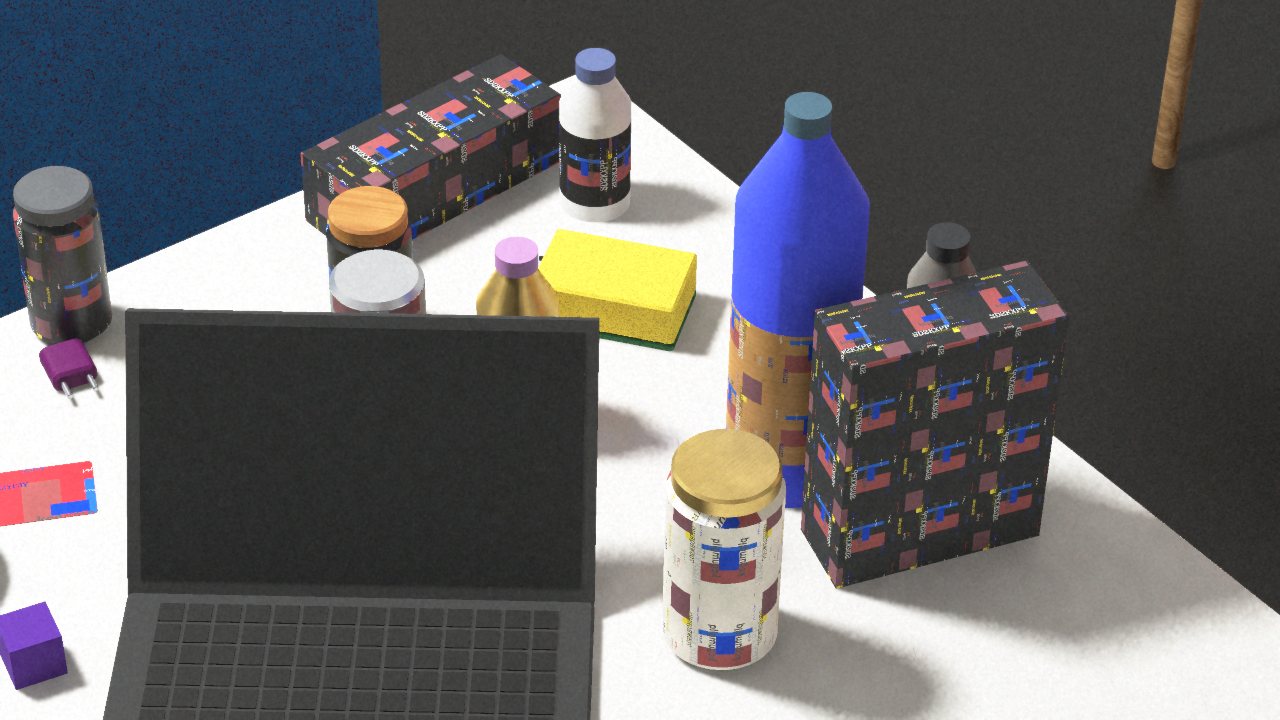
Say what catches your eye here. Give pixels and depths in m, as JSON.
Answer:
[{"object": "laptop", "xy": [358, 516], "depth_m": 2.009}, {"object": "bottle", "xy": [790, 277], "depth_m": 1.973}]

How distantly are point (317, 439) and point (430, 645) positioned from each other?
0.507 feet

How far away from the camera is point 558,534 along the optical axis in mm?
2010

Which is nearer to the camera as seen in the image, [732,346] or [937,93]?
[732,346]

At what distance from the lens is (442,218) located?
233.7 cm

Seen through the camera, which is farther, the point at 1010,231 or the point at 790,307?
the point at 1010,231

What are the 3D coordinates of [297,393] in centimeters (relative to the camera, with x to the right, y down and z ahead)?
(-22.5, 2.2, 199.6)

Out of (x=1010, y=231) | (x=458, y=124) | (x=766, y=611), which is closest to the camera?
(x=766, y=611)

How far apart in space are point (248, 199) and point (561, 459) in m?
0.91

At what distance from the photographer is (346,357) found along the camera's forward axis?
6.534ft

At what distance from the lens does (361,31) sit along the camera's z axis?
9.201 feet

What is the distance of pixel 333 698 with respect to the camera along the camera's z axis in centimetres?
194.8

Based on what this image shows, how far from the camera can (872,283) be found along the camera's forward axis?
337.4 cm

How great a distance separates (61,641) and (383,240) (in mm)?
382

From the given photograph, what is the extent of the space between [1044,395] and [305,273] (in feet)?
1.98

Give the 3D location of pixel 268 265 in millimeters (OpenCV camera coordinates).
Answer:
(-281, -71, 2300)

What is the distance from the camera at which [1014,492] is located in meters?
2.05

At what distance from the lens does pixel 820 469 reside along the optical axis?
202.1 cm
